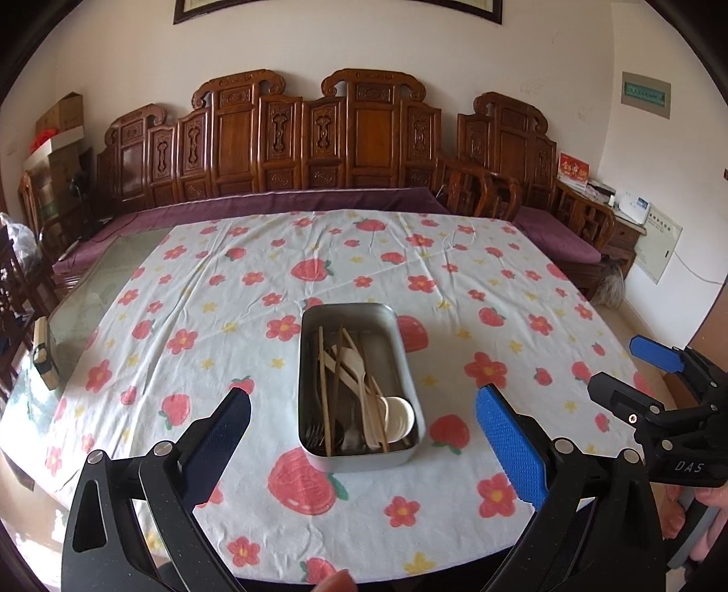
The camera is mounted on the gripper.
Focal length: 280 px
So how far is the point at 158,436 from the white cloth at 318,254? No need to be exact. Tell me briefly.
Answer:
Around 454 millimeters, point to point.
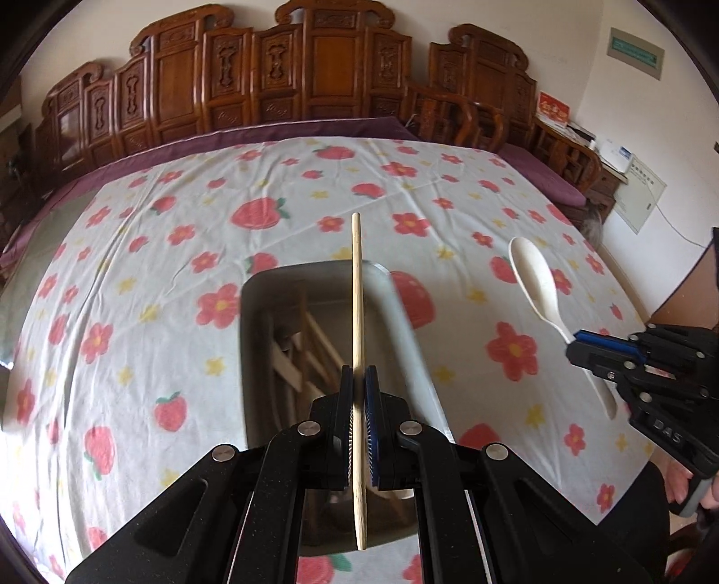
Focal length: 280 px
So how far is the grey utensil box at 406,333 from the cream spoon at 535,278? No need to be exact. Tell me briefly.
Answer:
Around 102 millimeters, point to point.
